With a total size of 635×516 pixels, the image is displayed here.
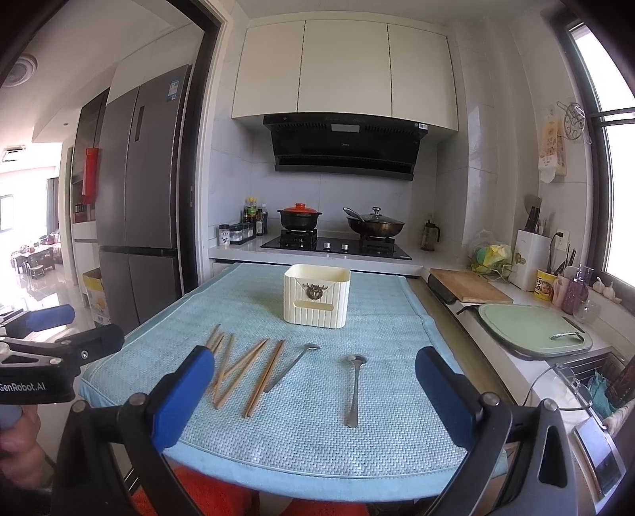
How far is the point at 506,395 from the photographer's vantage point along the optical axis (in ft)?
1.073

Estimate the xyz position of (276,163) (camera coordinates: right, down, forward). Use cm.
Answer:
(-24.2, -71.9, 144.8)

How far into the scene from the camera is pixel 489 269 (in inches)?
35.24

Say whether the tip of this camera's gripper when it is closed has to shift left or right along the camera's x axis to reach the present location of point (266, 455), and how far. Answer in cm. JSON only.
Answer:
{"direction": "left", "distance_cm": 6.5}

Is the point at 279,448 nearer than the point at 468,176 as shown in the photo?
Yes

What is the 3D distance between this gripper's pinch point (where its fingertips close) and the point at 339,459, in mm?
246

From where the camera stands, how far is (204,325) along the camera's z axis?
0.572 m

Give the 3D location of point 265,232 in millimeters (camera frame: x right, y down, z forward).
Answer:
(-331, -291, 1627)

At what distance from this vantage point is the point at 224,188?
123.7cm

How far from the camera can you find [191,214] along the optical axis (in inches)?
40.79

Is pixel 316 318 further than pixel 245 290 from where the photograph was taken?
No

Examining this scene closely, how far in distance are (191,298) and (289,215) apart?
0.752 metres

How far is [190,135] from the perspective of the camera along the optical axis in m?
0.919

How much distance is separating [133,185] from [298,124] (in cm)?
101.5

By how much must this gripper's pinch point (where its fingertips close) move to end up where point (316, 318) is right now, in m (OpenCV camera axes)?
(0.005, 0.074, 0.475)

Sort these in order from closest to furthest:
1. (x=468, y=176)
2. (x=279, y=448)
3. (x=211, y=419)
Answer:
(x=279, y=448) < (x=211, y=419) < (x=468, y=176)

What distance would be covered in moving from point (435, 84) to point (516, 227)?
884mm

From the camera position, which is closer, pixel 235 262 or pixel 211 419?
pixel 211 419

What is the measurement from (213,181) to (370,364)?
1.105 metres

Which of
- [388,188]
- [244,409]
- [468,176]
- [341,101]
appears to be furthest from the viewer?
[388,188]

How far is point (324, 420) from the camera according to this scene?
1.067ft

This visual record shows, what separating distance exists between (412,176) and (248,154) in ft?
3.543

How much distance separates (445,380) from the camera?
3.15 inches

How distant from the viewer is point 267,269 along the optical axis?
1.043 m

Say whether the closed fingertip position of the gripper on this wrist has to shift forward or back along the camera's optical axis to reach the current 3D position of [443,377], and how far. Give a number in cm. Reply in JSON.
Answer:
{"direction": "back", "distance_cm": 4.7}

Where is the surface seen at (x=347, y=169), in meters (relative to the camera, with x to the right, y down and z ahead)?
(0.209, -0.652, 1.409)

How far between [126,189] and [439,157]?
1982mm
